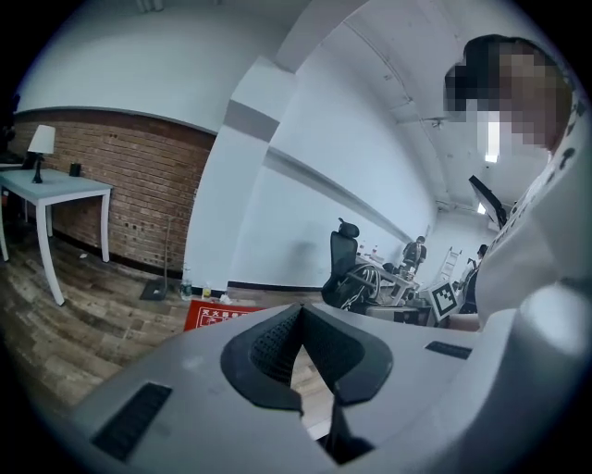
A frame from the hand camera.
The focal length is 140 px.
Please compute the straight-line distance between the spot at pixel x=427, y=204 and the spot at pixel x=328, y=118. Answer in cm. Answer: Looks like 371.8 centimeters.
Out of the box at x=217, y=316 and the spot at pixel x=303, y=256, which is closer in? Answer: The box at x=217, y=316 is in front.
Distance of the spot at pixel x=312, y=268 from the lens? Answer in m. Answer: Close to 1.867 meters.
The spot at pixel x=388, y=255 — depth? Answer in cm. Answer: I'd say 279.0 centimeters.
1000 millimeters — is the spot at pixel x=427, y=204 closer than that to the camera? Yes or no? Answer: no
